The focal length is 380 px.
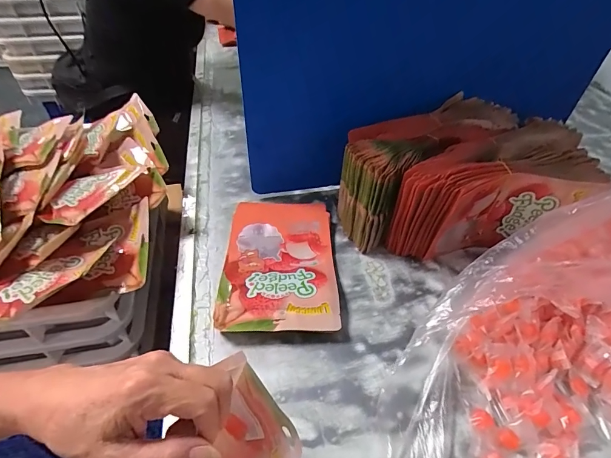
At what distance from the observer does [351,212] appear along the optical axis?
0.587 metres

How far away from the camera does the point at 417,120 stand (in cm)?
59.2

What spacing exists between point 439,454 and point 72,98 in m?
1.038

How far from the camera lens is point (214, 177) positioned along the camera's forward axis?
75.6cm

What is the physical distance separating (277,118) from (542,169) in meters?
0.374

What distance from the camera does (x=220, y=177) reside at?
2.472ft

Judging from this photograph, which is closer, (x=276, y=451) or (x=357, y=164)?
(x=276, y=451)

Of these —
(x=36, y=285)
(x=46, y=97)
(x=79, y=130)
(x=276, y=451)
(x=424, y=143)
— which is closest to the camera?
(x=276, y=451)

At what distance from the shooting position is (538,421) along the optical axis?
399 mm

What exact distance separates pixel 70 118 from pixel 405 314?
72.4 cm

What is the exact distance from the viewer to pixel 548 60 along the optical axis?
23.27 inches

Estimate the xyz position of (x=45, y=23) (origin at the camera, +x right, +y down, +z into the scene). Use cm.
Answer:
(-82.5, -65.0, 119.6)

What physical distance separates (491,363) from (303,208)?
0.363 metres

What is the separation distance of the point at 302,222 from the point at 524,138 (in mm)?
364

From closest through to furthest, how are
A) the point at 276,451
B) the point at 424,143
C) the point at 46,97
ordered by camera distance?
the point at 276,451 < the point at 424,143 < the point at 46,97

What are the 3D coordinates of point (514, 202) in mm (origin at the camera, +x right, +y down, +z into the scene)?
(299, -38, 540)

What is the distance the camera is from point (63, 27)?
51.19 inches

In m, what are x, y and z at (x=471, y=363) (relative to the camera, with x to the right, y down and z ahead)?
(0.203, 0.165, 0.462)

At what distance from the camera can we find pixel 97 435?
0.732ft

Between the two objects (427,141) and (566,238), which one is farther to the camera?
(427,141)

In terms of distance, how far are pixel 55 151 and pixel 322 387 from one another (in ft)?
1.991

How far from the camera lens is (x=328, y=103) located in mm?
551
